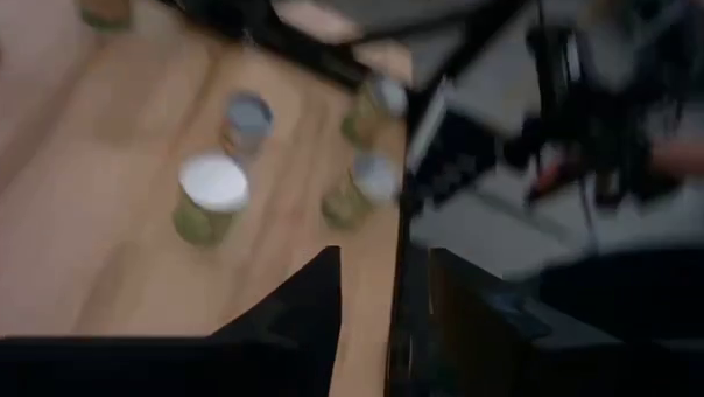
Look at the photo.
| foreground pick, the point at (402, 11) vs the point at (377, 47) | the point at (377, 47) |
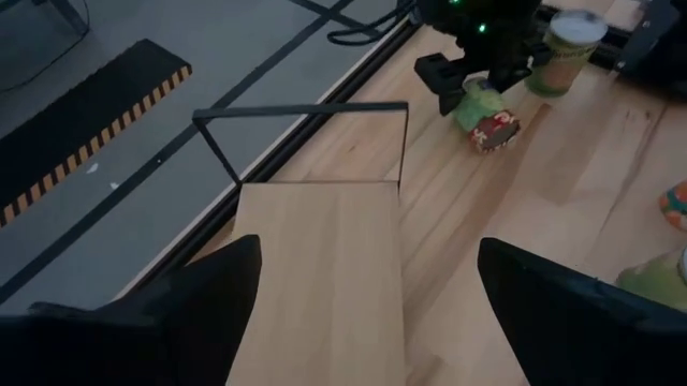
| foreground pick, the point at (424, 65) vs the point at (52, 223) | the point at (424, 65) |
